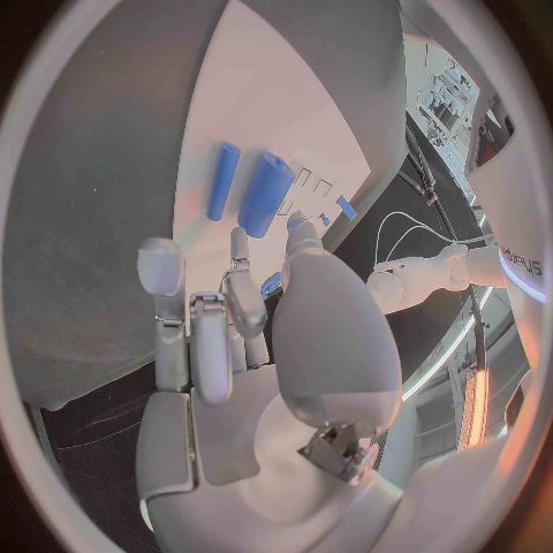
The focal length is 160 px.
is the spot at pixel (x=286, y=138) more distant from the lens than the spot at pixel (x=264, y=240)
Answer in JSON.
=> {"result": false}
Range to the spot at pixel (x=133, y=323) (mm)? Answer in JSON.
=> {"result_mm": 157}
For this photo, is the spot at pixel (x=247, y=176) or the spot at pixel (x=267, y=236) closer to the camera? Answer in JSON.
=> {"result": "spot at pixel (x=247, y=176)"}
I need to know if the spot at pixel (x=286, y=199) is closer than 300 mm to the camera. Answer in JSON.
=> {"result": true}
